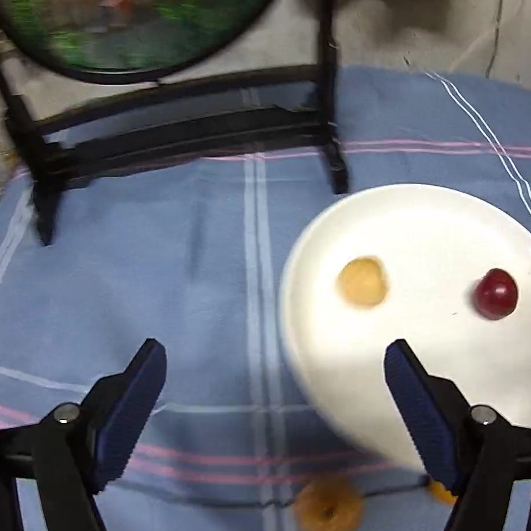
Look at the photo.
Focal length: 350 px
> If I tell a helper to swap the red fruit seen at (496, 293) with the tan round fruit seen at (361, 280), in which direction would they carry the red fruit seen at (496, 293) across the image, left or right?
left
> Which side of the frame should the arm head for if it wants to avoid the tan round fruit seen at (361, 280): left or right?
left
